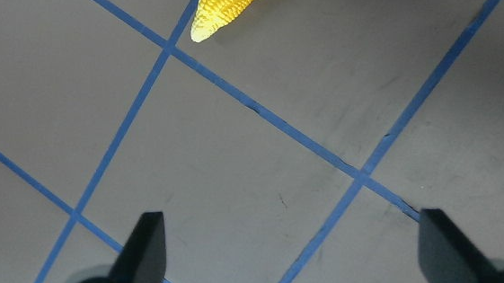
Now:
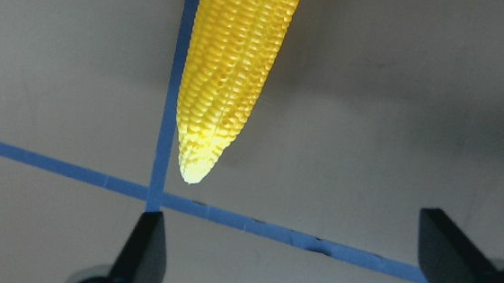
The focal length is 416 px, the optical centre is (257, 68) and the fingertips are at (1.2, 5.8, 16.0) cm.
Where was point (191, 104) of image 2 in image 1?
out of view
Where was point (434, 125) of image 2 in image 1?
[341, 56]
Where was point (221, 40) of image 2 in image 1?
out of view
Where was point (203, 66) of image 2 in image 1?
out of view
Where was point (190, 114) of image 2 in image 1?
out of view
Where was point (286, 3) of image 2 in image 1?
out of view
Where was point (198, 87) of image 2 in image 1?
out of view
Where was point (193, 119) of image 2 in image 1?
[208, 2]
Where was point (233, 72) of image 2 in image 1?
out of view
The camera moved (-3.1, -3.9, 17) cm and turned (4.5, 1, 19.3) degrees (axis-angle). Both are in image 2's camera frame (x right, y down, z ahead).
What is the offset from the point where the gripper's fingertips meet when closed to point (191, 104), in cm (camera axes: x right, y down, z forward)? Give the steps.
In image 1: out of view, so can't triangulate
Depth by eye: about 22.3 cm
Right of the camera = (x - centre x) * depth / focal length = (191 - 257) * 22.3 / 416 = -3.5 cm
Down from the camera = (y - centre y) * depth / focal length = (104 - 68) * 22.3 / 416 = 1.9 cm
Offset = (right, down, depth) - fingertips = (-3.5, 1.9, 22.3) - (1.2, 5.8, 16.0) = (-4.7, -3.9, 6.3) cm
If I closed now, would that point be between the fingertips? no
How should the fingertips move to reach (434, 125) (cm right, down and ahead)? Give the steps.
In image 1: (341, 56)
Lens distortion: small
Without the rotation = (341, 56) rotated by (-4.5, -1, -19.3) degrees = (330, 62)
Disparity in x = 330 - 434 = -104 px
Pixels from centre = 330 - 257 = 73 px
Depth = (focal length * move right - pixels from centre * move ahead) / disparity = (416 * (-3.1) - 73 * 17) / (-104) = (-1289.6 - 1241) / (-104) = -2530.6 / (-104) = 24.3 cm
Right of the camera = (x - centre x) * depth / focal length = (434 - 257) * 24.3 / 416 = 10.3 cm
Down from the camera = (y - centre y) * depth / focal length = (125 - 68) * 24.3 / 416 = 3.3 cm
Offset = (right, down, depth) - fingertips = (10.3, 3.3, 24.3) - (1.2, 5.8, 16.0) = (9.1, -2.5, 8.3) cm
If I closed now, would that point be between the fingertips? no
